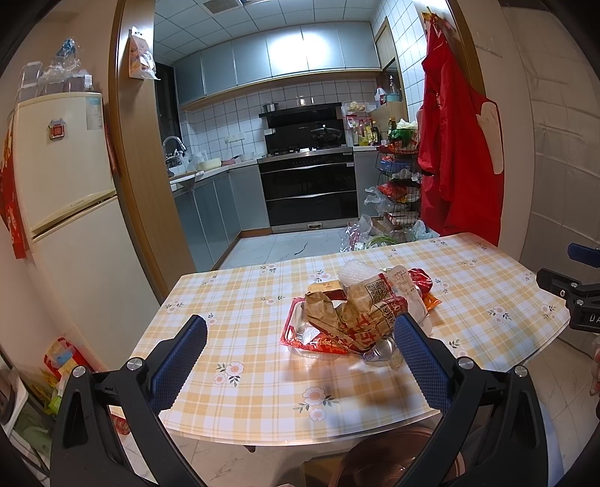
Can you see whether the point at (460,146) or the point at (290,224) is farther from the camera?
the point at (290,224)
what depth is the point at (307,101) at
2.24 meters
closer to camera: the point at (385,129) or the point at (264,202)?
the point at (385,129)
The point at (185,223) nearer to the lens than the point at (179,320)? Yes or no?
no
